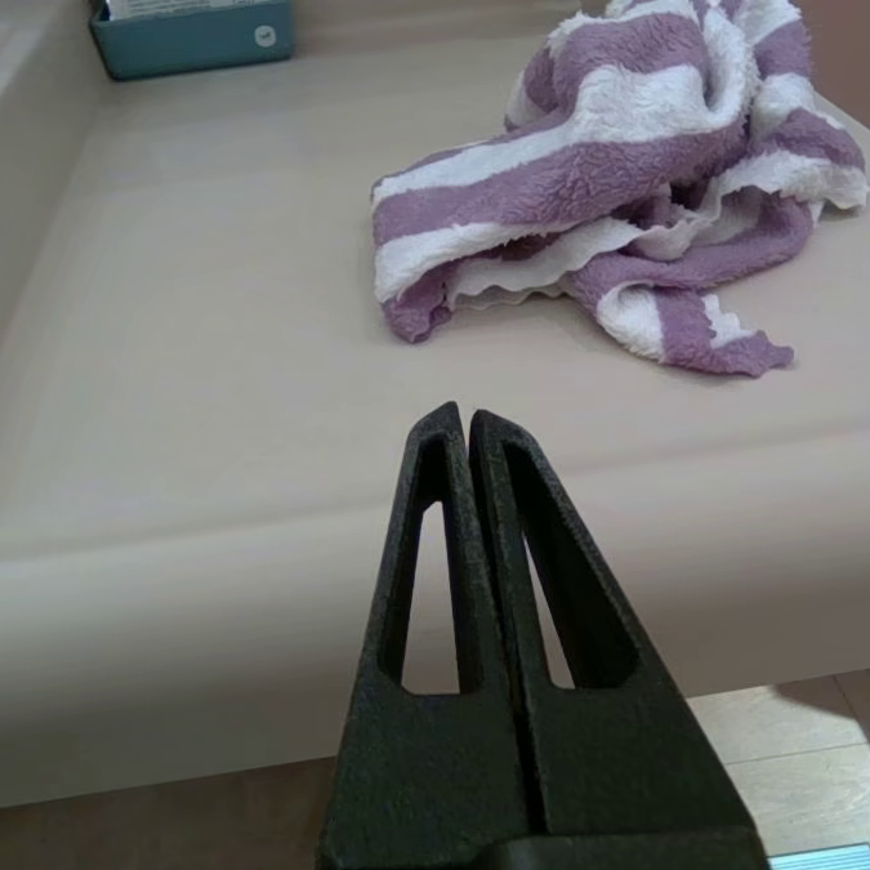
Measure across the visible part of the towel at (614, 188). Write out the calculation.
Physical size ≈ 18.4 cm
Endpoints: (373, 188), (869, 188)
Size in the image = 869 - 373 = 496 px
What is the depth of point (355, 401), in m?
0.259
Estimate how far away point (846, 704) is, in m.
1.007
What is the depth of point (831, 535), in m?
0.223
